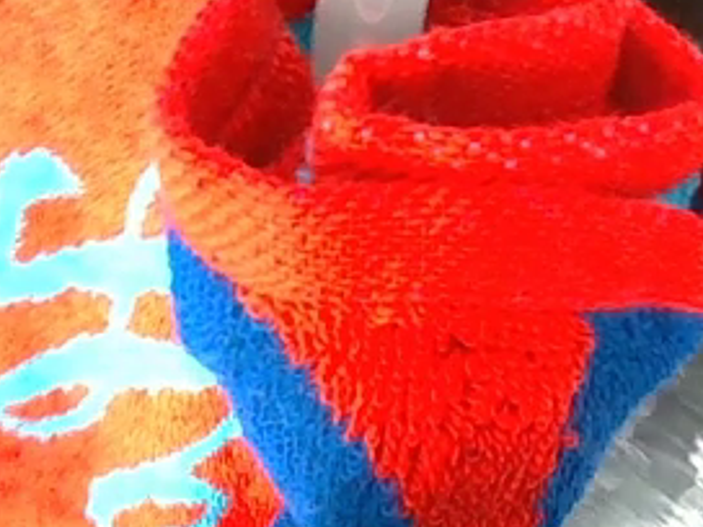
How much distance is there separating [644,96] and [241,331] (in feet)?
0.158

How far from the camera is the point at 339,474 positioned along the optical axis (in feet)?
0.328

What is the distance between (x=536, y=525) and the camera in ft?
0.336

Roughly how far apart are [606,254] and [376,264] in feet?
0.069

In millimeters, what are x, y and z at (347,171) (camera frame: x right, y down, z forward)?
(0, -8, 92)

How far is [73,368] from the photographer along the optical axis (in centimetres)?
16.6

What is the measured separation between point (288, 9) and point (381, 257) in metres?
0.047

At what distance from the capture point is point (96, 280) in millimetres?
158

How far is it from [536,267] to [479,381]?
0.012m

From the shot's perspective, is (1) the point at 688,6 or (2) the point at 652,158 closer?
(2) the point at 652,158

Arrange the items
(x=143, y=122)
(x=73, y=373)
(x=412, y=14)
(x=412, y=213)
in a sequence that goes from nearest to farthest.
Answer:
(x=412, y=213) → (x=412, y=14) → (x=143, y=122) → (x=73, y=373)

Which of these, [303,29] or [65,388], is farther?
[65,388]

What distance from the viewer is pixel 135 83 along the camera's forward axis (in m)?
0.145

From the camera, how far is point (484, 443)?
96 mm

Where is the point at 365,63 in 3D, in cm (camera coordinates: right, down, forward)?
(0.2, -1.9, 10.0)

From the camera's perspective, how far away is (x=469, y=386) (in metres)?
0.095

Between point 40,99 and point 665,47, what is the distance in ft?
0.293

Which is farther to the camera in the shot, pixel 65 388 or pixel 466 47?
pixel 65 388

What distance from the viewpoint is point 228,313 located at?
3.89 inches

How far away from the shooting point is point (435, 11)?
12.3 cm

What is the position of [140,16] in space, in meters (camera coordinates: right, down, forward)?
(-0.028, -0.032, 0.142)

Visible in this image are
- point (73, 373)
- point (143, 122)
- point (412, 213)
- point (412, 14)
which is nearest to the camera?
point (412, 213)

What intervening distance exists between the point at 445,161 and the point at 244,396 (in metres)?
0.032
